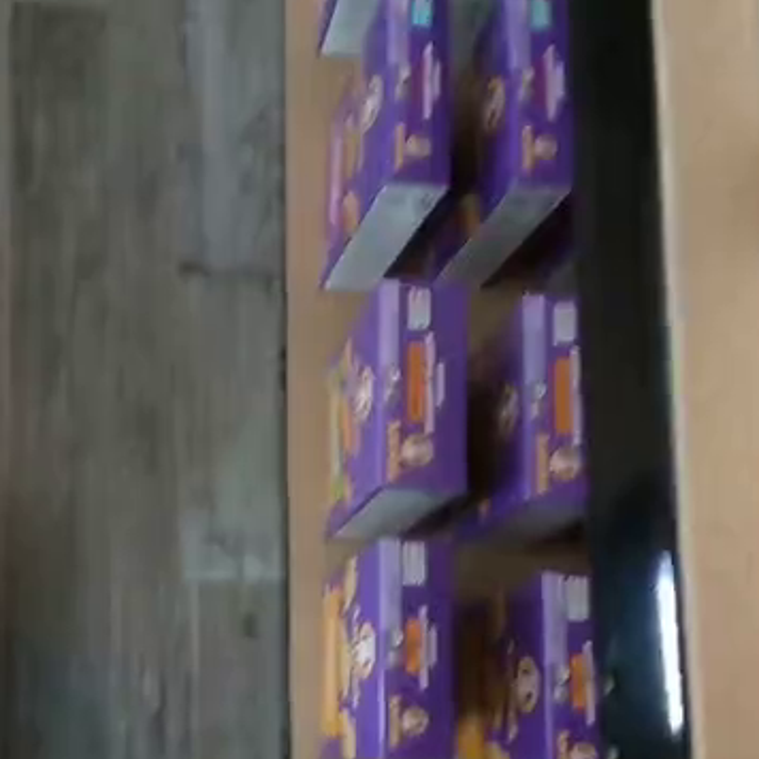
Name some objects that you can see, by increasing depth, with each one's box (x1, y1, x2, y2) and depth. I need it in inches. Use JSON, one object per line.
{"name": "purple snack box", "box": [326, 281, 469, 539], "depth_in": 32.3}
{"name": "purple snack box", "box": [458, 294, 586, 539], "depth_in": 32.6}

